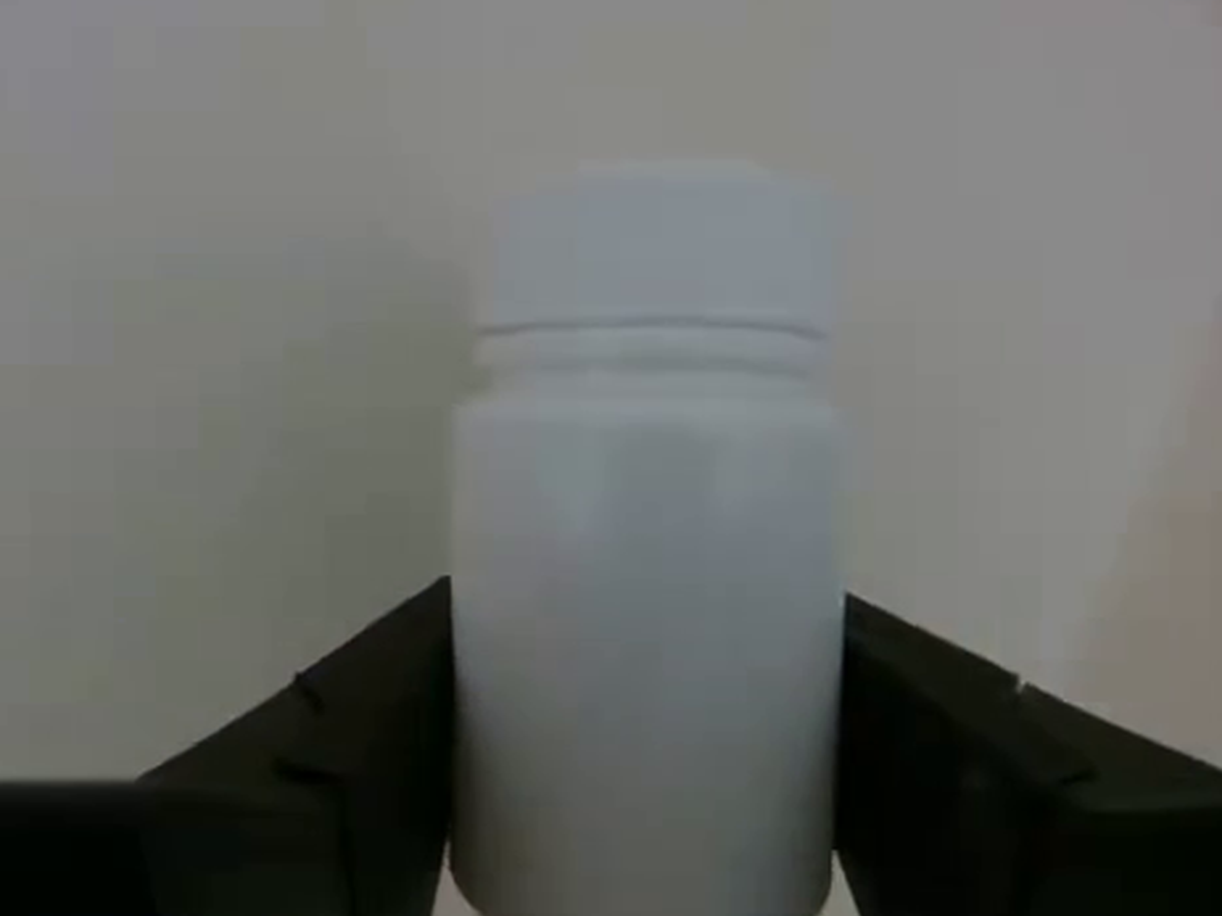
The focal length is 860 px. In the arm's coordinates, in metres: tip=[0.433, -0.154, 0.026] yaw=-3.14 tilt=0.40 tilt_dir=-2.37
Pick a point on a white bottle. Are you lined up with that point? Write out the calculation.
White bottle: at (655, 550)
Where the gripper would land: (622, 607)
Error right in the picture ≈ -0.010 m, after correcting for the viewing angle (in raw pixels, the point is right of the landing spot)
Error up in the picture ≈ 0.013 m
Picture right, in the arm's axes = (cos(yaw), sin(yaw)) = (cos(-3.14), sin(-3.14)) = (-1.000, -0.002)
Picture up, in the arm's axes = (-sin(yaw), cos(yaw)) = (0.002, -1.000)
Move = error right * picture right + error up * picture up = -0.010 * (-1.000, -0.002) + 0.013 * (0.002, -1.000) = (0.010, -0.013) m
Goal = tip + move = (0.433, -0.154) + (0.010, -0.013) = (0.443, -0.167) m
Distance to move = sqrt(0.010^2 + (-0.013)^2) = 0.016 m
Lined up (within 0.02 m)? 0.016 < 0.02, so yes
